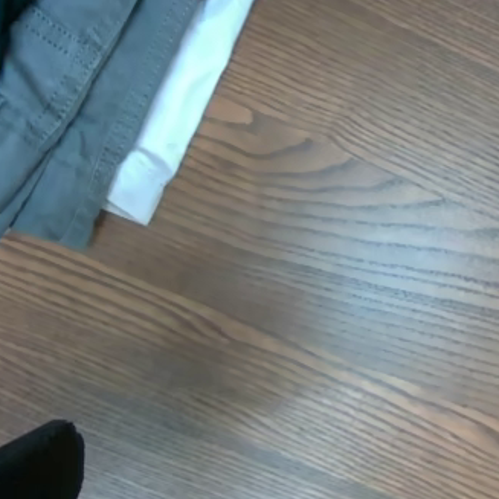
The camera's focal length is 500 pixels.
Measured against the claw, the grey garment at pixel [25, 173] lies left.
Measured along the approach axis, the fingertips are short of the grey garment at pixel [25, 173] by 16 cm.
